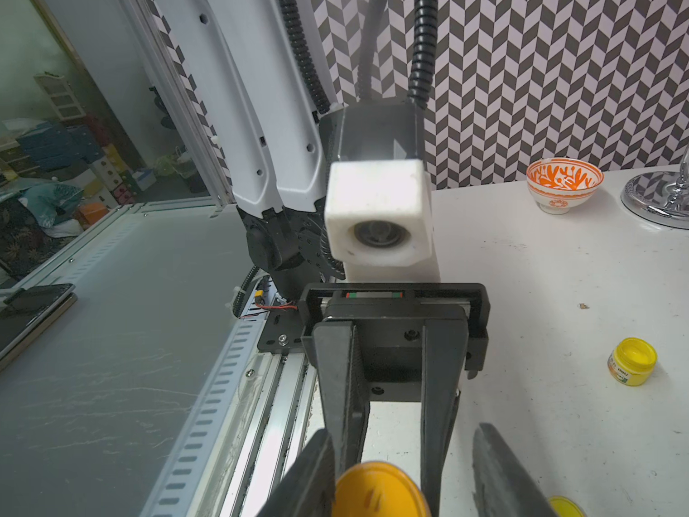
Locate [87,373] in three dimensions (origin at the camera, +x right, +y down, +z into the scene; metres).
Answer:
(-0.320, 0.136, 0.428)

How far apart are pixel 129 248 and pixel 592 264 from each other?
2.682 ft

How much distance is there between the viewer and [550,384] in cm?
28.2

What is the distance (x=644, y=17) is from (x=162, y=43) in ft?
2.59

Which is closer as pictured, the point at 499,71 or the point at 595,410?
the point at 595,410

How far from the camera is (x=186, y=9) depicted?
0.846 ft

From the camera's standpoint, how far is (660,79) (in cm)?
46.7

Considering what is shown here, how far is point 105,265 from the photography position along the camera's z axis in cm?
62.8

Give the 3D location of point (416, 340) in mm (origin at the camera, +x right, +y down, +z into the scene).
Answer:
(41, 42, 161)

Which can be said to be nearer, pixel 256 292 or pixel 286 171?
pixel 286 171

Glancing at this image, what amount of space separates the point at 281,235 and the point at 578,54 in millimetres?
564

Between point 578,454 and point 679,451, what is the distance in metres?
0.09

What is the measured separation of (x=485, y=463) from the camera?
0.07 metres

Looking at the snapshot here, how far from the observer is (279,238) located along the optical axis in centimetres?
34.8

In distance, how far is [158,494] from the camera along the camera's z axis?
29.4 centimetres

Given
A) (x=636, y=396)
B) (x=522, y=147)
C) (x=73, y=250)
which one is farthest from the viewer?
(x=73, y=250)

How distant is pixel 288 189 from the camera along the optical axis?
0.860ft
